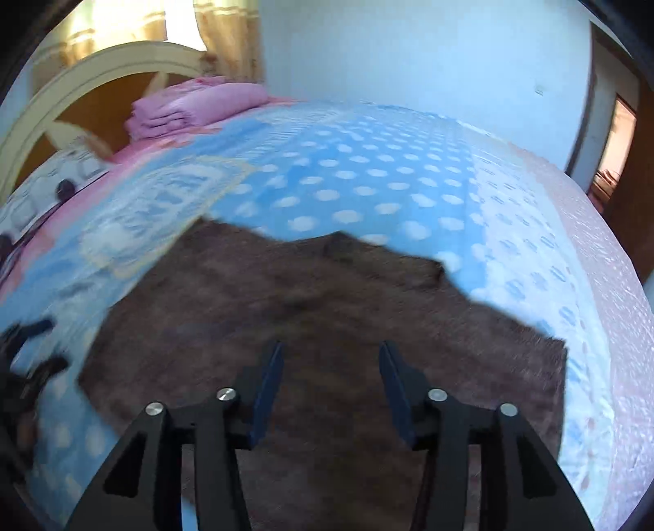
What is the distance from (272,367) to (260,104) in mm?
1269

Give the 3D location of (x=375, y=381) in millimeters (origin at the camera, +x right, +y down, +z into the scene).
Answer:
(31, 68, 158)

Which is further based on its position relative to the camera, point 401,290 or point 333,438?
point 401,290

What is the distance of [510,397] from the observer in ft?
0.451

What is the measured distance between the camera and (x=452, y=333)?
0.576 feet

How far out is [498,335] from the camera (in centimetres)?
17.1

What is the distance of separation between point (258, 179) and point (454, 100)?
1.834m

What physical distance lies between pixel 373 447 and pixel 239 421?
0.339 feet

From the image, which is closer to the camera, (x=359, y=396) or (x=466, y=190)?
(x=359, y=396)

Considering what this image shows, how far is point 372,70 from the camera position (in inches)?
55.92

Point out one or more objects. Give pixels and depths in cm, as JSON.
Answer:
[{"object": "garment", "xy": [307, 306], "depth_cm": 20.1}]

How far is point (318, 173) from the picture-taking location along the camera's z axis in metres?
0.383

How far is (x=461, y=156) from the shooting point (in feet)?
1.585

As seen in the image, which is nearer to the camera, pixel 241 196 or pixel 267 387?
pixel 267 387

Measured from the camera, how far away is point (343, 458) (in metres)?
0.124

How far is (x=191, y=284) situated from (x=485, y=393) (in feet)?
0.880

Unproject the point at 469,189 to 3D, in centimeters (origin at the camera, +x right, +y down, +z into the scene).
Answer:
(23.8, -15.6, 36.2)

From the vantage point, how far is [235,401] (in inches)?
2.74
